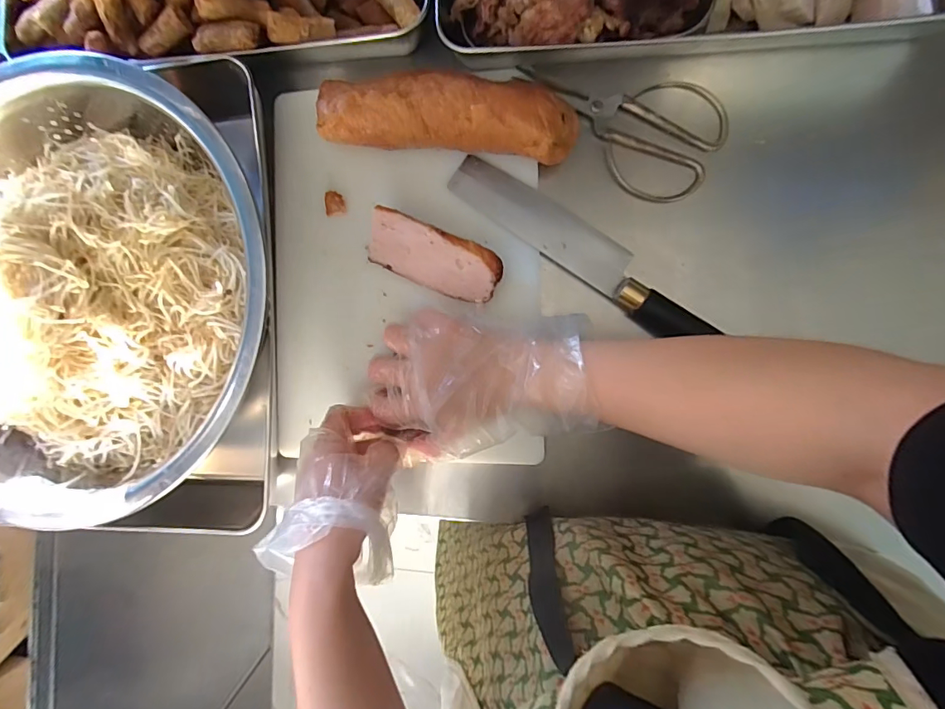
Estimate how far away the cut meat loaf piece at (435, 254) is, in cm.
41.1
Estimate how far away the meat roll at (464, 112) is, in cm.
40.0
